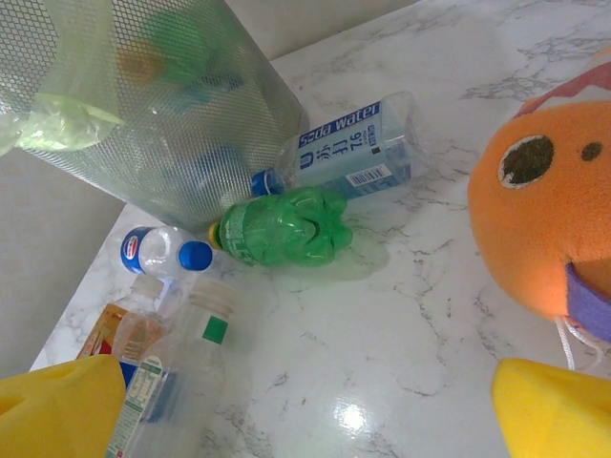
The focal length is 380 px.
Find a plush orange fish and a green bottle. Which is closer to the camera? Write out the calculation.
Plush orange fish: pixel (539, 186), depth ~ 14.3 cm
Green bottle: pixel (291, 228), depth ~ 27.1 cm
Compare the depths: 14.3 < 27.1
Closer to the camera: plush orange fish
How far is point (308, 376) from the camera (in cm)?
26.7
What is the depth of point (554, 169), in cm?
14.1
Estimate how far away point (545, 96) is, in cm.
16.9
